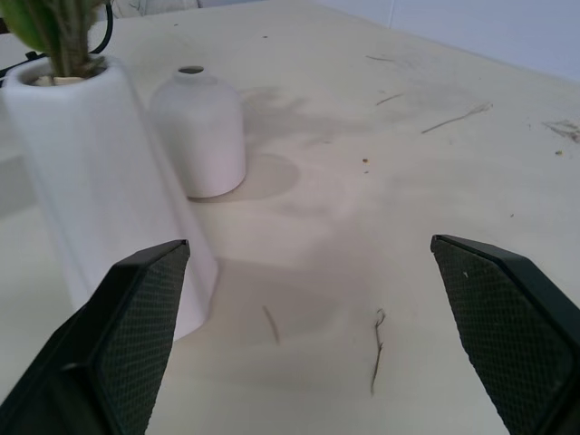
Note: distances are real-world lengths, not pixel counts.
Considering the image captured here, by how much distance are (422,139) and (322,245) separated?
0.203 meters

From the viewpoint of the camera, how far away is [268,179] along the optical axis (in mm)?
325

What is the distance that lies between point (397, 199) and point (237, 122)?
0.150m

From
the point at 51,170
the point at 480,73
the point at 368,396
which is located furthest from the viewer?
the point at 480,73

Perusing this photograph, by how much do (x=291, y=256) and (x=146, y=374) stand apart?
7.48 inches

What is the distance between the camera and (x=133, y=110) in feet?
0.445

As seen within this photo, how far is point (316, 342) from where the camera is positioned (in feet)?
0.688

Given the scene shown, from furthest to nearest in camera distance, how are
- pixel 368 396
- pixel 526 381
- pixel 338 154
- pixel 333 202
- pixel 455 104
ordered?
pixel 455 104
pixel 338 154
pixel 333 202
pixel 368 396
pixel 526 381

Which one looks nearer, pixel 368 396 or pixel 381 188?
pixel 368 396

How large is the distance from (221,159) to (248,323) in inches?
5.00

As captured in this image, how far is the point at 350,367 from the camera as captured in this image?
0.198 metres

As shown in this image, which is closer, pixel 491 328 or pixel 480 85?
pixel 491 328

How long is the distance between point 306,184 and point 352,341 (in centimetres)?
15.3

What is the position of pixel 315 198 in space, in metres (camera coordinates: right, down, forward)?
(0.027, -0.016, 0.309)

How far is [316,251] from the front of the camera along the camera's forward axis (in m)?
0.263

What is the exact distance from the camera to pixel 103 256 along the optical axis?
15.6 centimetres

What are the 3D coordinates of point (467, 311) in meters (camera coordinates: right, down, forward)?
(0.044, 0.023, 0.085)

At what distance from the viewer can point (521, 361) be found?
0.218 ft

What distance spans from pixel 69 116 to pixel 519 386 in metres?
0.148

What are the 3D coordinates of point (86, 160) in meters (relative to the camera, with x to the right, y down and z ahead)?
(-0.074, -0.021, 0.133)

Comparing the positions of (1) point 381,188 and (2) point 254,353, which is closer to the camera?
(2) point 254,353

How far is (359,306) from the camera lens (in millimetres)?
228

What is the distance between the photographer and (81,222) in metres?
0.145
